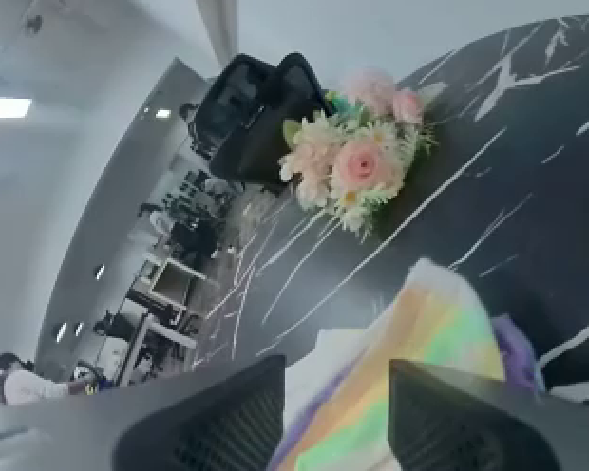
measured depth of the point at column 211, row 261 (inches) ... 190
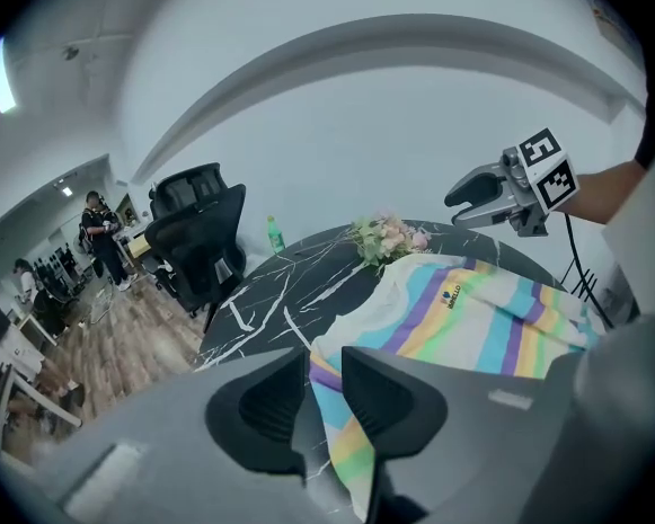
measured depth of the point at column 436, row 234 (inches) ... 18
